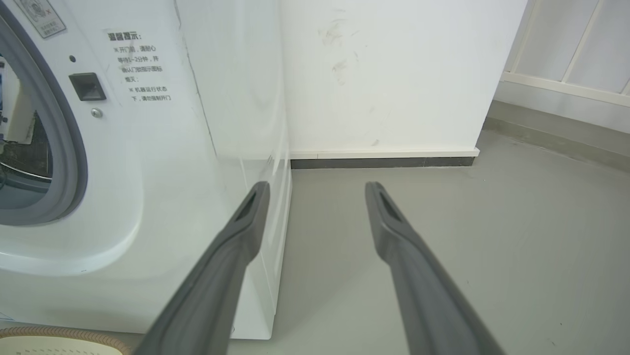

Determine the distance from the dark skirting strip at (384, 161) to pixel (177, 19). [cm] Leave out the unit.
84.3

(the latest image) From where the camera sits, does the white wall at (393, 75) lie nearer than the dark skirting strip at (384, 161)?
Yes

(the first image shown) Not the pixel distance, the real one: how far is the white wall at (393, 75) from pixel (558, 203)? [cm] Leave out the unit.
66.9

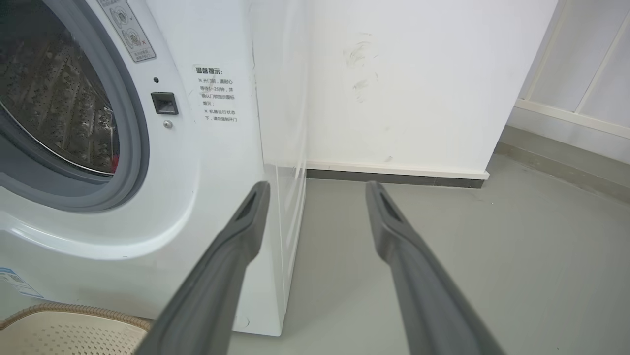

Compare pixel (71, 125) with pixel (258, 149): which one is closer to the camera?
pixel (258, 149)

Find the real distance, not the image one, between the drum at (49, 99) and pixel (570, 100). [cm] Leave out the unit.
184.3

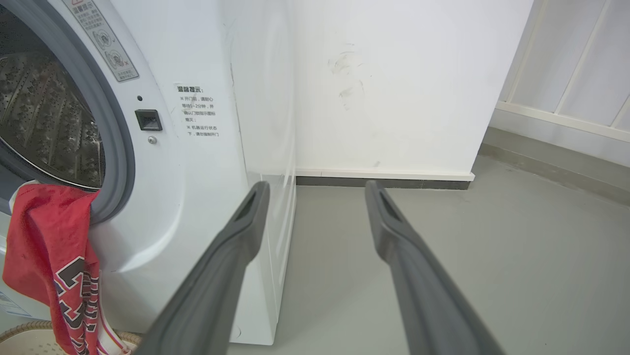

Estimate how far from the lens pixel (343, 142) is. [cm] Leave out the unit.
89.7

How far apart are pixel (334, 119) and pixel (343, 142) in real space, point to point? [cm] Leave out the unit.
9.2

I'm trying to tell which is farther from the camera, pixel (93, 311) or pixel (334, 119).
pixel (334, 119)

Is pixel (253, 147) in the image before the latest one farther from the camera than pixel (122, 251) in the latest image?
No

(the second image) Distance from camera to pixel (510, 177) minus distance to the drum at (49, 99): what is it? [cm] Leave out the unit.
50.6

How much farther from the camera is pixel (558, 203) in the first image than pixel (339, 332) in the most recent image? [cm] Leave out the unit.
22.3

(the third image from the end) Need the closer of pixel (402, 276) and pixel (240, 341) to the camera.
pixel (402, 276)

